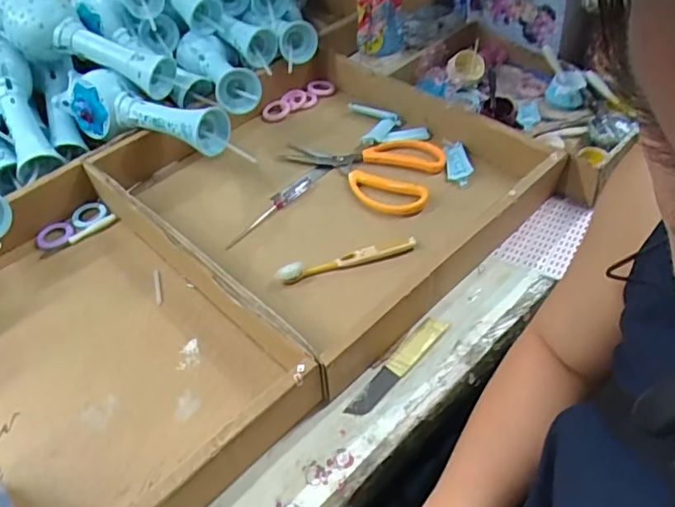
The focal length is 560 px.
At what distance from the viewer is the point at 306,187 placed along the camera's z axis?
0.623 m

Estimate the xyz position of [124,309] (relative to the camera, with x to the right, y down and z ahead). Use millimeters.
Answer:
(-200, 52, 525)

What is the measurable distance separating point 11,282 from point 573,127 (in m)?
0.636

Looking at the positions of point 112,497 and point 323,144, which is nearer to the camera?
point 112,497

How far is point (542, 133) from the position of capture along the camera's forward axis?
26.11 inches

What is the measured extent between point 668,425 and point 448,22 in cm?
73.7

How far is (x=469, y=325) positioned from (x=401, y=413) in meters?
0.105

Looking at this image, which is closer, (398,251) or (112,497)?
(112,497)

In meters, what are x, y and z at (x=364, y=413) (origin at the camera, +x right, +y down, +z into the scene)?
(0.021, 0.127, 0.446)

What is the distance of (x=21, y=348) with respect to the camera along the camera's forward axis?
0.492 m

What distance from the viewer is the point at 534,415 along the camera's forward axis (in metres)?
0.408

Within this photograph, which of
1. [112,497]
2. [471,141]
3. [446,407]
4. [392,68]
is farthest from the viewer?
[392,68]

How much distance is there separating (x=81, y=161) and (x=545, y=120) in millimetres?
539

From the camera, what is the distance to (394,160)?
25.15 inches

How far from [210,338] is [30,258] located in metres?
0.227

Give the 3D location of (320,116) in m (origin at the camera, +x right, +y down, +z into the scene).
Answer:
(-0.023, -0.184, 0.752)

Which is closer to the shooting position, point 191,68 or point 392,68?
point 191,68

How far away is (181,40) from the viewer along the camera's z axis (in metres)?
0.713

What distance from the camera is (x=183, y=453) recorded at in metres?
0.426

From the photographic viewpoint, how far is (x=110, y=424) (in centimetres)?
44.5

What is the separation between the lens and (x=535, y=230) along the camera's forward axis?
57.2 cm

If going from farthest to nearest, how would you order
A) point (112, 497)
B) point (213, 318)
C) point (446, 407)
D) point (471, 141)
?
point (471, 141) → point (213, 318) → point (446, 407) → point (112, 497)

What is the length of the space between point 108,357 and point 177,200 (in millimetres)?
197
